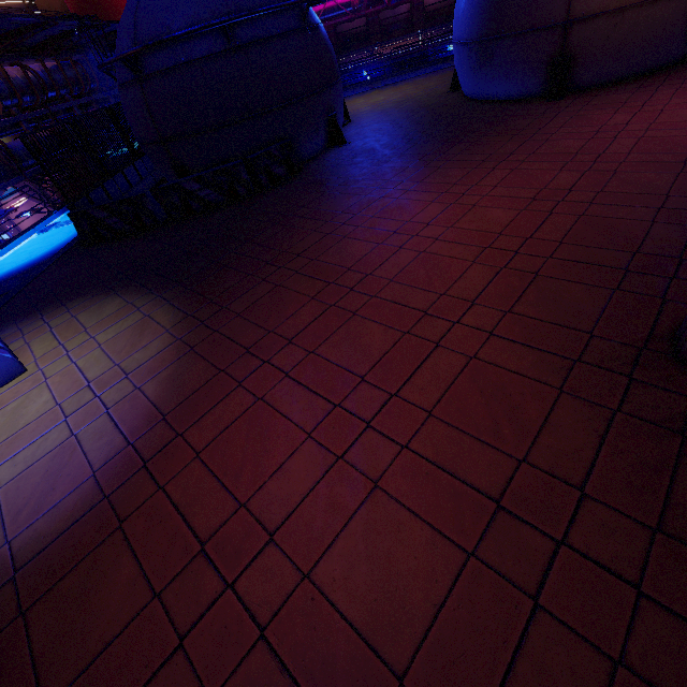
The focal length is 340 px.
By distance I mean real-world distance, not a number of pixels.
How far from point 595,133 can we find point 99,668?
1144 cm

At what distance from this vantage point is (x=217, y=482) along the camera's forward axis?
3.40m

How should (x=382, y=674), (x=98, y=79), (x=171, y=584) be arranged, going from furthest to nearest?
(x=98, y=79), (x=171, y=584), (x=382, y=674)

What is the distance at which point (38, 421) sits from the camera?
4.73 m

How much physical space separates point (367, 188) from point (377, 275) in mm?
3986

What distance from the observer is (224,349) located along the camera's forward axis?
4.96 metres

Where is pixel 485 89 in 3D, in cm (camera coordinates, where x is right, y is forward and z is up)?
(486, 1173, 867)

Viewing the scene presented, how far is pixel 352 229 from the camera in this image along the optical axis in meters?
6.91

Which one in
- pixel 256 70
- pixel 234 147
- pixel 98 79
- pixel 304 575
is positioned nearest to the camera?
pixel 304 575

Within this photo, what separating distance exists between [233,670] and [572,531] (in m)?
2.54

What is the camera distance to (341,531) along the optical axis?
281 cm

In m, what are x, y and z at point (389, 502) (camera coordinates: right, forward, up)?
(0.38, 2.89, -1.34)

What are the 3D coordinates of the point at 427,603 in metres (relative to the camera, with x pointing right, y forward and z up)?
(0.58, 2.35, -1.78)

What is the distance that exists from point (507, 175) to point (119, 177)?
12.8m

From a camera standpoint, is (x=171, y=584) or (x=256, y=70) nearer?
(x=171, y=584)

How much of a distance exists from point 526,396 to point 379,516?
5.91ft

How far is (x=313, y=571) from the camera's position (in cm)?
264

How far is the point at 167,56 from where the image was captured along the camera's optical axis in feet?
30.3

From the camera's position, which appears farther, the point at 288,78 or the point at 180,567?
the point at 288,78

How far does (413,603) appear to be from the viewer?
2.36 meters

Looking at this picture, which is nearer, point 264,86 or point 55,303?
point 55,303

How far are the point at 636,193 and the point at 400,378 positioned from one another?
17.0 feet

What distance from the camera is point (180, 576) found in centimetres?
284
